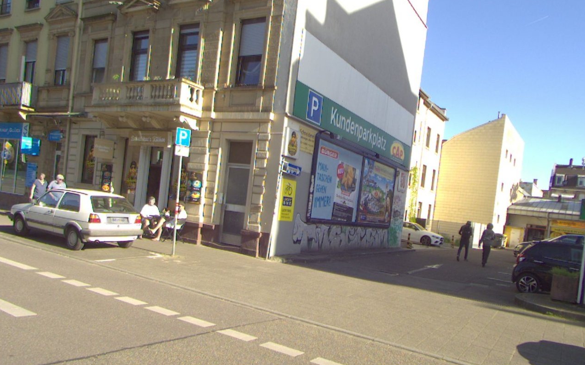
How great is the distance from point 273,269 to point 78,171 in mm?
10920

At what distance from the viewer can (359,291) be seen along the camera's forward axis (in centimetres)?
985

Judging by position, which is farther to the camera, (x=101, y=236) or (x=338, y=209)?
(x=338, y=209)

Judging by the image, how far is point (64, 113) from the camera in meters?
19.3

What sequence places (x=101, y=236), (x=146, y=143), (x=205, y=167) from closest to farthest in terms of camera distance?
(x=101, y=236), (x=205, y=167), (x=146, y=143)

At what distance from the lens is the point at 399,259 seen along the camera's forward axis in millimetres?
17598

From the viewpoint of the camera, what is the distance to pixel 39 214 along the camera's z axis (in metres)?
11.9

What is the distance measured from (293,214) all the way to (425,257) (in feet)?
28.5

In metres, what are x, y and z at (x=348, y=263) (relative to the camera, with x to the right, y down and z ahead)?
(1.86, 2.59, 14.90)

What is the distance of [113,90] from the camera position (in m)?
16.2

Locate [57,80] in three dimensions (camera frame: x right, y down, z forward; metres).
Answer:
(-10.11, -4.21, 20.37)

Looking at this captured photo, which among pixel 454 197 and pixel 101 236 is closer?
pixel 101 236

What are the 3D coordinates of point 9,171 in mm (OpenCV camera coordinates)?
(-14616, -525, 24107)

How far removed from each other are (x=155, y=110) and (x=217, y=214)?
12.1 feet

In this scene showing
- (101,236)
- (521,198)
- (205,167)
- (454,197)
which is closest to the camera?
(101,236)

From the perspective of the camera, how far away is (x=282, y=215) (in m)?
13.6

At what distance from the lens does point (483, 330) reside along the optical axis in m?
7.57

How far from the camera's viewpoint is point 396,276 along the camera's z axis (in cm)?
1296

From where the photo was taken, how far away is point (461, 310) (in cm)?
884

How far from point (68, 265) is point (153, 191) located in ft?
25.2

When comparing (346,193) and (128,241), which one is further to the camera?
(346,193)

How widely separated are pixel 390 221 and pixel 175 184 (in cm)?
1049

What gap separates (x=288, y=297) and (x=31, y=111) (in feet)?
54.7
